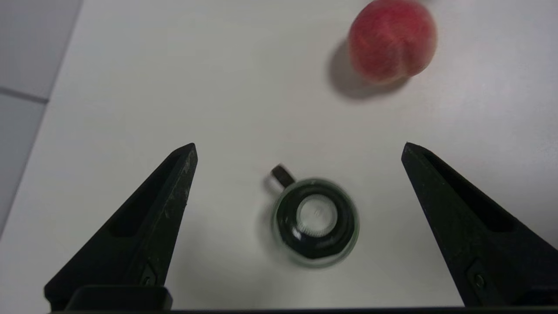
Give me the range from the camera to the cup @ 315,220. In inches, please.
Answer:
9.5
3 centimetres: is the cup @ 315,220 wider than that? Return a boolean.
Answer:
true
